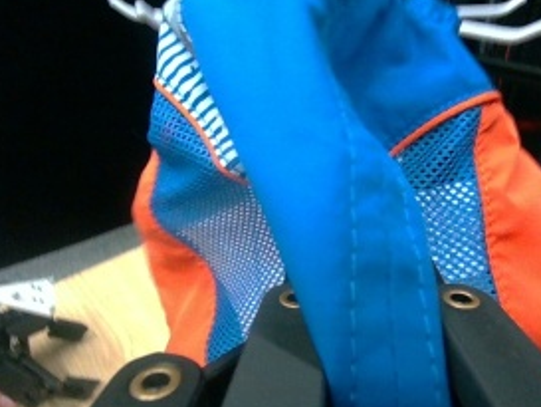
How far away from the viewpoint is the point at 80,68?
54.36 inches

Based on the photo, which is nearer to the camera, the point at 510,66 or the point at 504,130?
the point at 504,130

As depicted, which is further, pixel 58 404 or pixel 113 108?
pixel 113 108

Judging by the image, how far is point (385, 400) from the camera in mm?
63

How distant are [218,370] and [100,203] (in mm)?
1668

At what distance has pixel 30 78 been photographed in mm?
1320

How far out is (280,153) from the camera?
0.242 feet

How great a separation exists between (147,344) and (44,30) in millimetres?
1099

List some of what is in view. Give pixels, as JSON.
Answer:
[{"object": "blue fabric band", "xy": [357, 233]}]

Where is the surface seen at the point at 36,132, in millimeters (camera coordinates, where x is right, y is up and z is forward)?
(-713, 218, 1394)

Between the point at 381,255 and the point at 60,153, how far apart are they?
5.145ft

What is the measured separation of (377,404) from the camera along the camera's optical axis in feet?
0.207

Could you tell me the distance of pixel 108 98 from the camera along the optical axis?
1.466 meters

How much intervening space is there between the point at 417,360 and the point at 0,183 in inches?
62.11

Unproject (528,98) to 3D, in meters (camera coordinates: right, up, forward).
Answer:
(1.207, 0.493, 1.915)

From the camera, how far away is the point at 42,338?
0.576 metres

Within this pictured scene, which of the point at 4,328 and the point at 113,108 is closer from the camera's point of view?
the point at 4,328

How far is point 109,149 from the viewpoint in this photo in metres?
1.548
